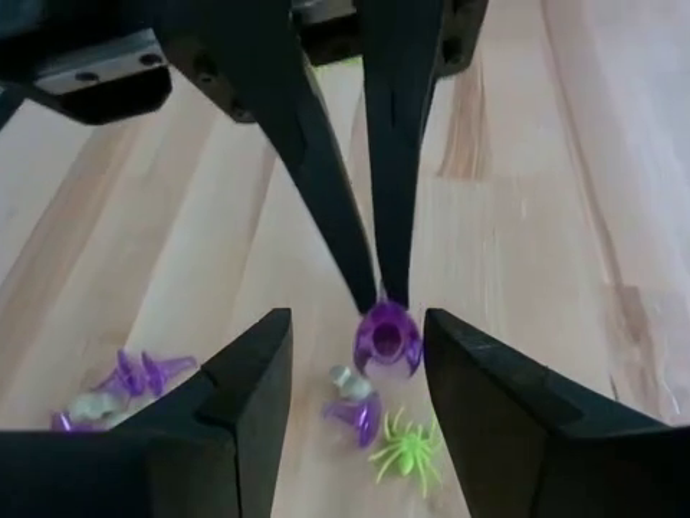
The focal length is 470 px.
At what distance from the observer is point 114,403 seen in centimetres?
19.3

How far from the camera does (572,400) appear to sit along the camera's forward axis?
67 millimetres

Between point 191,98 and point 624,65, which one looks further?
point 624,65

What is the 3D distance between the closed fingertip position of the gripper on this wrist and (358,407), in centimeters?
9.8

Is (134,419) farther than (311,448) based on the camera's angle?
No

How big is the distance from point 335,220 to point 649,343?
0.188 meters

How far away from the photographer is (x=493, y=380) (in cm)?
7.4

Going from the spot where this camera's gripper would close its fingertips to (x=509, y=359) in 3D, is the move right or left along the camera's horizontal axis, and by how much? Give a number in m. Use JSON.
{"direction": "right", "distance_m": 0.022}

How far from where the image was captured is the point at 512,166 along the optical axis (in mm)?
285

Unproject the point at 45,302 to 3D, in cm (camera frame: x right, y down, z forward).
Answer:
(-14.9, 2.2, 22.4)

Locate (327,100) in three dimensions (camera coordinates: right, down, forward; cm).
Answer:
(-1.2, -10.9, 31.7)

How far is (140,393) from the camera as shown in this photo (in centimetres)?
19.7

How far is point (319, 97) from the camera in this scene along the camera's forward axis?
0.351 feet

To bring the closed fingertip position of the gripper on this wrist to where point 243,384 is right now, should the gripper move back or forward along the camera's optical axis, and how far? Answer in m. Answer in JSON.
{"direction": "back", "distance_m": 0.041}

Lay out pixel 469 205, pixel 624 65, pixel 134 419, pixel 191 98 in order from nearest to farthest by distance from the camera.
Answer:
pixel 134 419
pixel 469 205
pixel 191 98
pixel 624 65

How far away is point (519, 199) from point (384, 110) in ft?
0.622

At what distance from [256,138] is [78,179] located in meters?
0.110

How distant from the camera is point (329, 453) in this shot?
0.618 ft

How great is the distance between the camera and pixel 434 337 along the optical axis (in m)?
0.098

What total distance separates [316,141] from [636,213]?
0.760ft

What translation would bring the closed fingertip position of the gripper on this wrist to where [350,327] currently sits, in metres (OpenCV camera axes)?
(-0.004, 0.014, 0.111)

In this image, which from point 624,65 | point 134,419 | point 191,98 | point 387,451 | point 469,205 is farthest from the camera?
point 624,65

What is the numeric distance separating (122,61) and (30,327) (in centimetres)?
15.7

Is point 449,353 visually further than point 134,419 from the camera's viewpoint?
Yes

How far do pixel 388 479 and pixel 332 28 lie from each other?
0.162 meters

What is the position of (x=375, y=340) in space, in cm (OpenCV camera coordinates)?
(0.7, 1.8, 10.3)

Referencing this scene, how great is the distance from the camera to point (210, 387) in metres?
0.067
